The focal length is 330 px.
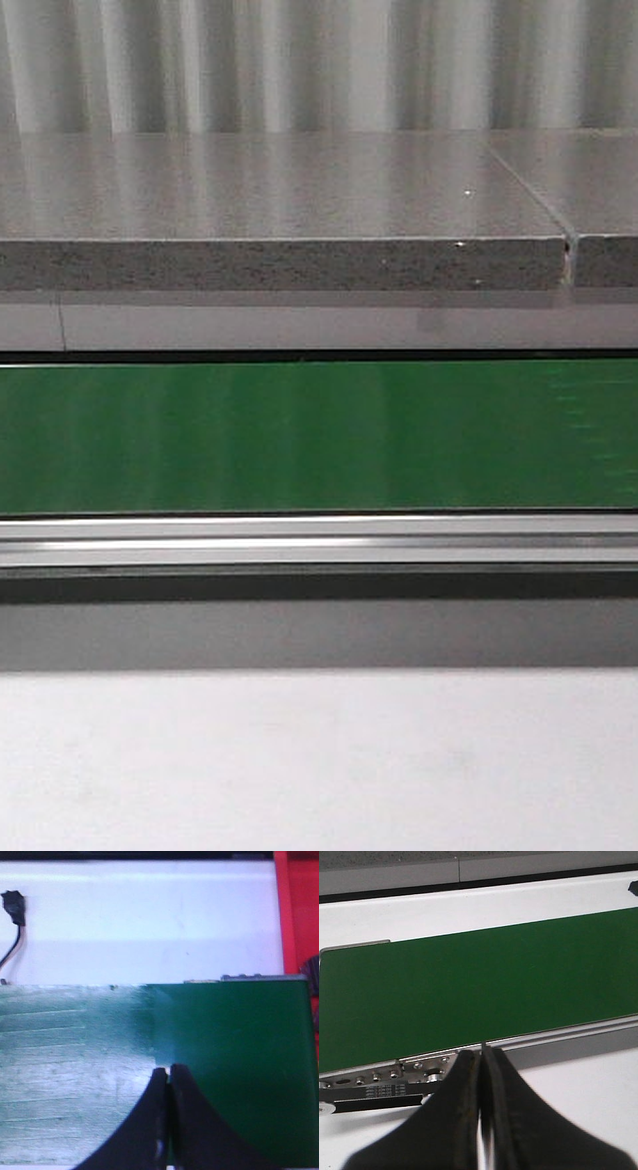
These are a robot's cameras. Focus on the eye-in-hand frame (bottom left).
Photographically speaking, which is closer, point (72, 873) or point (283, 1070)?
point (283, 1070)

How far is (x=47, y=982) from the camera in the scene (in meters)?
0.370

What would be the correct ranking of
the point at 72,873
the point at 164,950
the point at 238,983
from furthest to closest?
the point at 72,873, the point at 164,950, the point at 238,983

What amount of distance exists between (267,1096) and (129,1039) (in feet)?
0.401

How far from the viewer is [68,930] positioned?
0.383 m

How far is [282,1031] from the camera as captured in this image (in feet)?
0.905

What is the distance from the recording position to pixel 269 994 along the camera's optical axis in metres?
0.282

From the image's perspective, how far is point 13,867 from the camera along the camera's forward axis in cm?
40.4

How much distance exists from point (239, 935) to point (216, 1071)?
0.174 meters

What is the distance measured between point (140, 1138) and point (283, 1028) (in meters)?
0.232

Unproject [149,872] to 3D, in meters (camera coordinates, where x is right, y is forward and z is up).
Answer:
(-0.012, 0.395, 0.168)

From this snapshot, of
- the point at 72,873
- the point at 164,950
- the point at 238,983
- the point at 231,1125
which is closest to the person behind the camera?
the point at 231,1125

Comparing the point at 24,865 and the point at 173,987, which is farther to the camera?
the point at 24,865

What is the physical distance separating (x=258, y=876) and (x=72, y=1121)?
0.332m

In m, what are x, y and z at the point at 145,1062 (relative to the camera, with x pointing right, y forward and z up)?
(-0.011, 0.277, -0.043)

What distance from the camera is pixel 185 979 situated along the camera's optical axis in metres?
0.363

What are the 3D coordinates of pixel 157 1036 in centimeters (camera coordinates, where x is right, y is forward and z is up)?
(-0.1, 28.1, -2.3)

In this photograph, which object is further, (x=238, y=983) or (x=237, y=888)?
(x=237, y=888)

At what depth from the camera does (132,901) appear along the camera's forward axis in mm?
387

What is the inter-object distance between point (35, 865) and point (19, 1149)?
0.320 meters

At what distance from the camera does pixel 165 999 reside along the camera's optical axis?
287mm

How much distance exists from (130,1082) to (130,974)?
0.137 meters

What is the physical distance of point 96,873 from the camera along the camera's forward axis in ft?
1.305
